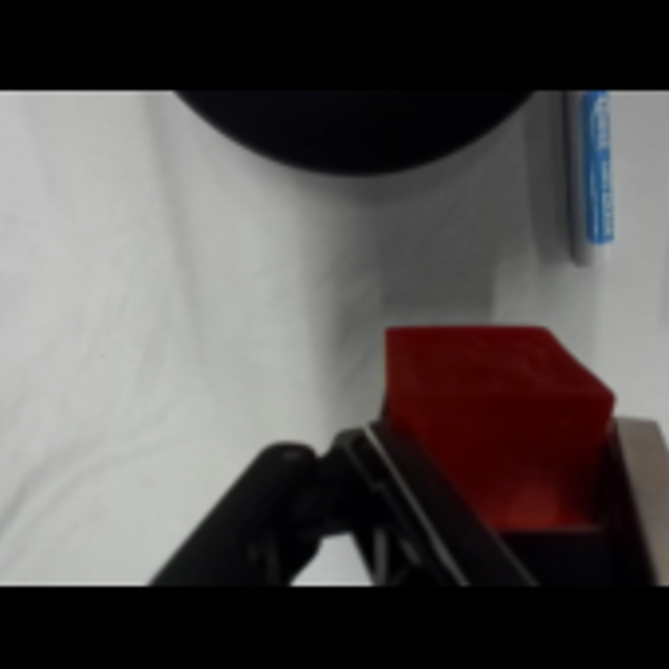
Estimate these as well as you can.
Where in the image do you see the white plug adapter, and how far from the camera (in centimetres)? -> I can't spot any white plug adapter.
Determine the distance from the point at column 218, row 426 to the red cube at pixel column 493, row 415. I need it in centimetres. -> Best guess: 20.7 centimetres.
